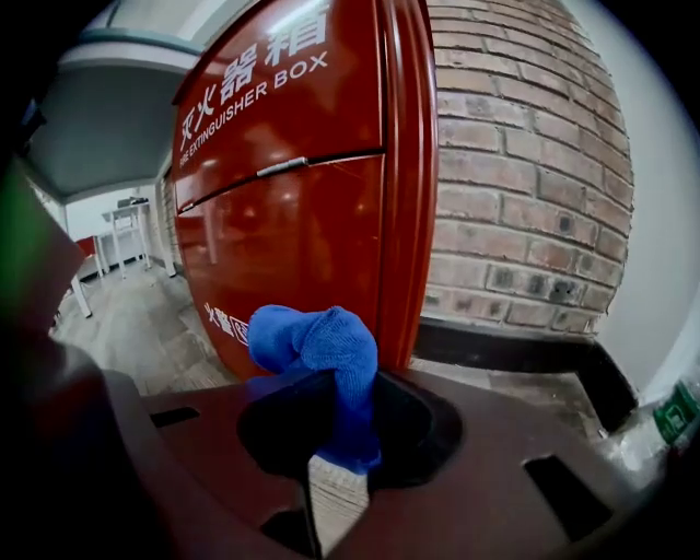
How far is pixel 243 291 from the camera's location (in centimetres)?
12.6

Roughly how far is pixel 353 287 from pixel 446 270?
0.242 meters

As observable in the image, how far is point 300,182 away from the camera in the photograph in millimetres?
75

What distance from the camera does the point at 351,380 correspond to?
8.5 centimetres

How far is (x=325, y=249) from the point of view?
3.28 inches

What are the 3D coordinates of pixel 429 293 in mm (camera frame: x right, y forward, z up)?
(140, 289, -24)

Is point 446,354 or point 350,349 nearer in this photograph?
point 350,349

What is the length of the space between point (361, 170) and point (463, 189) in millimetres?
248

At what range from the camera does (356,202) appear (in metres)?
0.069

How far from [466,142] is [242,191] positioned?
31.6 centimetres

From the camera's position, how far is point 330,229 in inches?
3.08

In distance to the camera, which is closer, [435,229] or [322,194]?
[322,194]

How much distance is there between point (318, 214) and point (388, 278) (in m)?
0.046

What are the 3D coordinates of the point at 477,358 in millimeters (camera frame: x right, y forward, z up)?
(253, 272, -158)

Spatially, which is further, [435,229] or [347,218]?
[435,229]

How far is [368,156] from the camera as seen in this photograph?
0.198 feet

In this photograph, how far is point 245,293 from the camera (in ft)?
0.411
